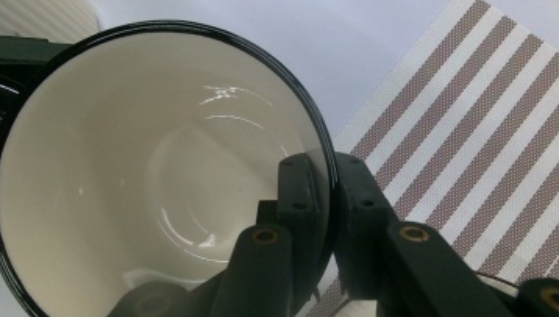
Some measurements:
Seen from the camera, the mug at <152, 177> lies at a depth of 15.3 cm.
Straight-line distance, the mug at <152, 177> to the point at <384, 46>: 18.8 cm.
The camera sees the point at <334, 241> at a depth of 8.7 cm.
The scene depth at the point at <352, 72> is 24.6 cm.
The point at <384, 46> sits 24.8 cm from the camera.
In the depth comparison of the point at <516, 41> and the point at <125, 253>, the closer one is the point at <125, 253>.
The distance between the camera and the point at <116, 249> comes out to 12.3 cm.
